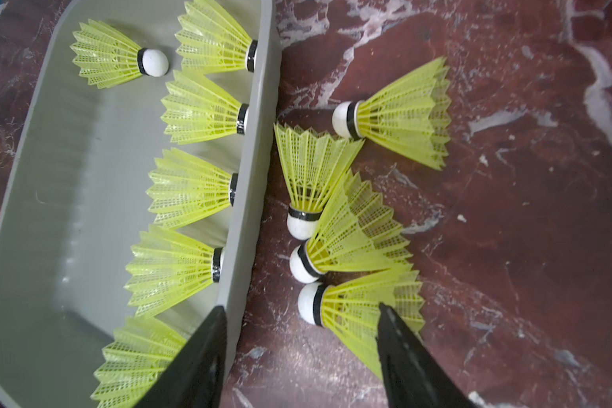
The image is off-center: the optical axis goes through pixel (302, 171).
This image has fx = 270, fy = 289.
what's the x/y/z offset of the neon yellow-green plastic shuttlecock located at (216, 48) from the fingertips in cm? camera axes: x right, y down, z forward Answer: (-7.2, -14.5, 13.0)
